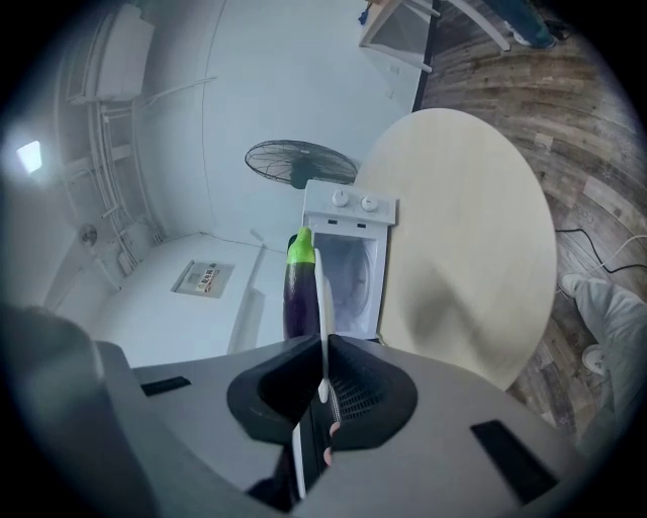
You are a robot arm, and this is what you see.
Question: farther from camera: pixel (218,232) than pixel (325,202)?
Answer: yes

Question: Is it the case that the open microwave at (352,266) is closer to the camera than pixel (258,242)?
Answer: yes

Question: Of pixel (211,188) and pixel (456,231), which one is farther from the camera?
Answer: pixel (211,188)

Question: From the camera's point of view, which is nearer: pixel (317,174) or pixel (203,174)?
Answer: pixel (317,174)

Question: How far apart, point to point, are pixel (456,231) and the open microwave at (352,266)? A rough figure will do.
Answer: about 39 cm

